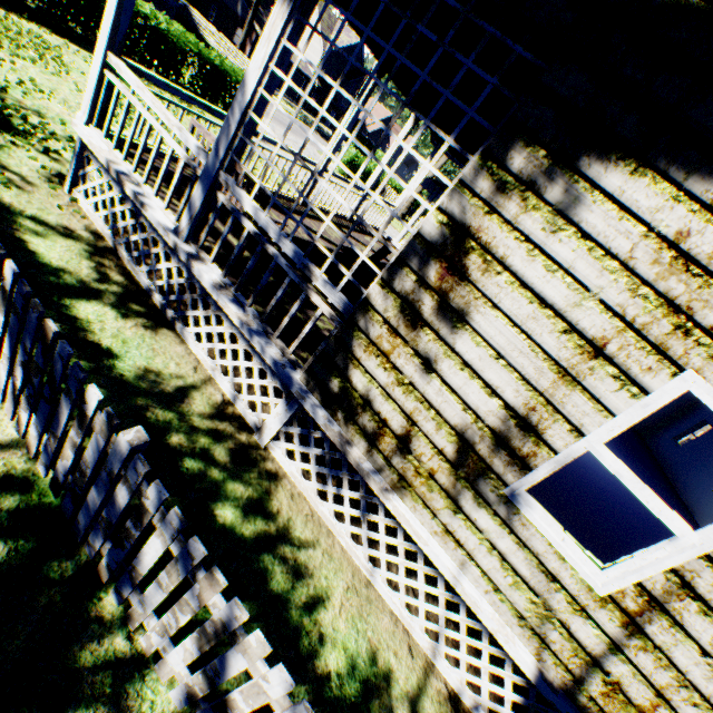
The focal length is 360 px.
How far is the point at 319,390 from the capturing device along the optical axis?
3812 mm

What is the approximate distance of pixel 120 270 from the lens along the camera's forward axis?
502cm

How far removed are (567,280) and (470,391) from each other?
3.68ft

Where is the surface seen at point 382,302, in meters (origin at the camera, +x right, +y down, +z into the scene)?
(0.24, -0.50, 3.30)

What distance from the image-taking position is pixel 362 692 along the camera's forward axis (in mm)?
3156

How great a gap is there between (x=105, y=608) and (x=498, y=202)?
412 centimetres

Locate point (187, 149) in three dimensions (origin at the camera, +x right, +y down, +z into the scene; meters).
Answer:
(-2.51, -3.07, 5.30)

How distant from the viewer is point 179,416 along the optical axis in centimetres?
397

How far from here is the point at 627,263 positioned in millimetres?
2416

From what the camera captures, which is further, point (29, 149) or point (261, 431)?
point (29, 149)

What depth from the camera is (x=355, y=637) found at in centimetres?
345

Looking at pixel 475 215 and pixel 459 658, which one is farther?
pixel 459 658

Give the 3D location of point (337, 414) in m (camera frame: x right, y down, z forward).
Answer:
(-0.21, 0.62, 3.76)

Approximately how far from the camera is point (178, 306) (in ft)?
15.8

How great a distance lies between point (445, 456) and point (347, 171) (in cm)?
279

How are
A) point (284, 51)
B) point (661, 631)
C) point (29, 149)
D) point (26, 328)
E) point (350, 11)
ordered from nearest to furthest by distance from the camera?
point (26, 328), point (661, 631), point (350, 11), point (284, 51), point (29, 149)

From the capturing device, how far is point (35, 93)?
23.0ft

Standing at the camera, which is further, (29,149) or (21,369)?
(29,149)

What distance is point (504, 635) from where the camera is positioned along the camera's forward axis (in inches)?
124

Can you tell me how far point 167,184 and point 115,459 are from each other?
15.9 feet

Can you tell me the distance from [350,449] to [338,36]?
3.82 meters

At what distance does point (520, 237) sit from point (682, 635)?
3162 mm

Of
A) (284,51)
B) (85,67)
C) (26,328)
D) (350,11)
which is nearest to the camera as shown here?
(26,328)
